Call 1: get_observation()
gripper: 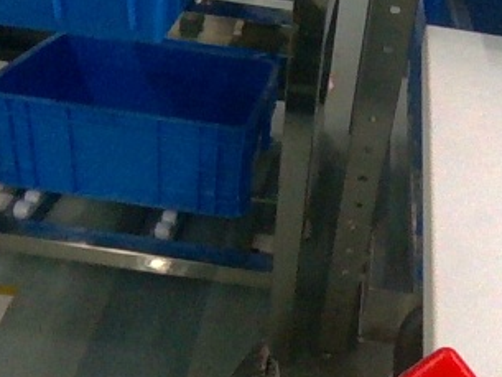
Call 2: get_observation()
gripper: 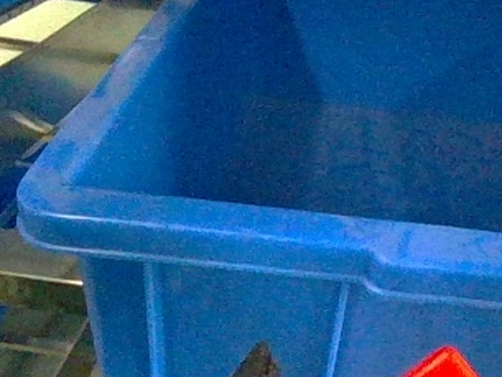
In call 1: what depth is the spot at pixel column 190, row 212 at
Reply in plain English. Roughly 119.2 centimeters.
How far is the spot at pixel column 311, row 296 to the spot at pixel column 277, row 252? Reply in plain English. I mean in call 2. Best guess: 2.5 centimeters.
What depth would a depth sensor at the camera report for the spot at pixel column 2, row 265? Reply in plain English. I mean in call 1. I'd say 138.0 centimeters.
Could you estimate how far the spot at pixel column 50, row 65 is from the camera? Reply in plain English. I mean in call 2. About 68.8 centimeters.
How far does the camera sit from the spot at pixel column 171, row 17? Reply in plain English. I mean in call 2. Roughly 37.7 centimeters.
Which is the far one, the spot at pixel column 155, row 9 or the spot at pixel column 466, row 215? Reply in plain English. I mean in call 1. The spot at pixel column 155, row 9 sits farther back.
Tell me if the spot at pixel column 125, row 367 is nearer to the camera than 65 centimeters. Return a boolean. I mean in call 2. True
